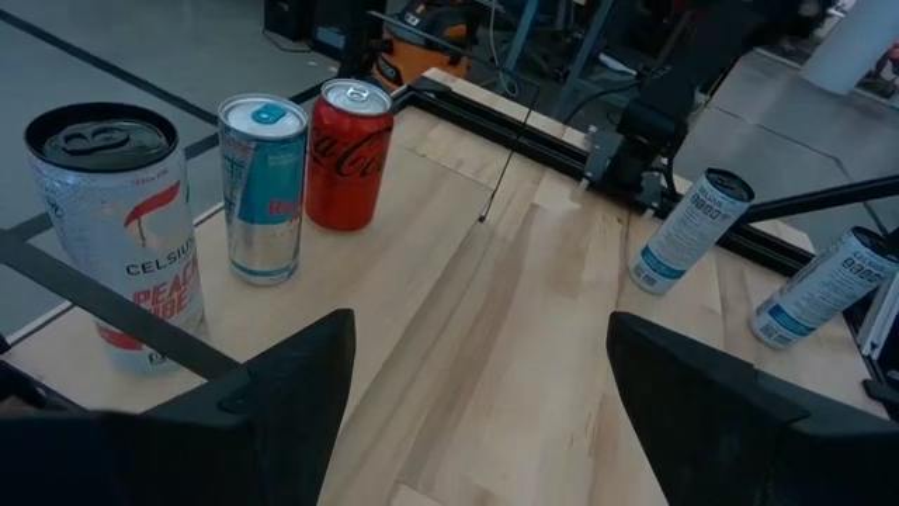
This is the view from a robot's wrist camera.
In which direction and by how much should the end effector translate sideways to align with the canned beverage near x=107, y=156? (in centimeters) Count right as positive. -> -15.5
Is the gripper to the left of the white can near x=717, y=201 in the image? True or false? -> true
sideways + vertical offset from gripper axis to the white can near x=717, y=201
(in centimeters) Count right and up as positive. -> 26.1, -4.9
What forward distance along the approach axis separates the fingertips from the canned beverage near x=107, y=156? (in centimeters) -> 9.5
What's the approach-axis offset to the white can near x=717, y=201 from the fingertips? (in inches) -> 14.2
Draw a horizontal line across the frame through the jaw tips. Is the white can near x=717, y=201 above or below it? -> above
